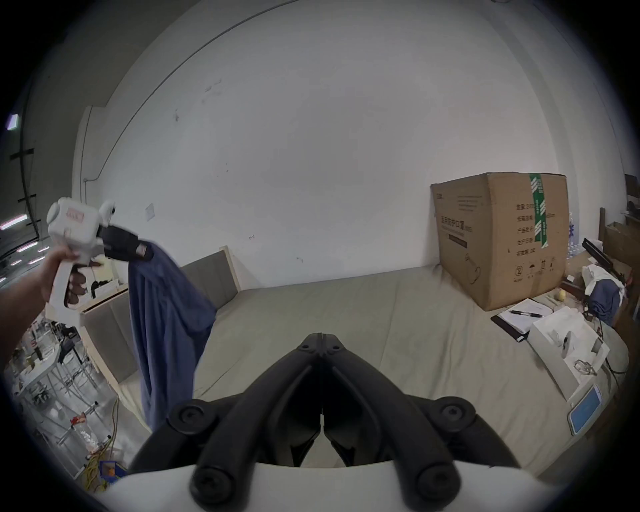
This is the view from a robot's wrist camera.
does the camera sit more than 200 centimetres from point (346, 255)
No
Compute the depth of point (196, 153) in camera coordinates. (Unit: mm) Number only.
1255
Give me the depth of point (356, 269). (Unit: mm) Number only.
1225
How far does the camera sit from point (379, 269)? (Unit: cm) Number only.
119.0
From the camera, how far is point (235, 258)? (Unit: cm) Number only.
141.8
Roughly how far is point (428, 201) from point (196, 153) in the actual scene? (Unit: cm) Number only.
183.1
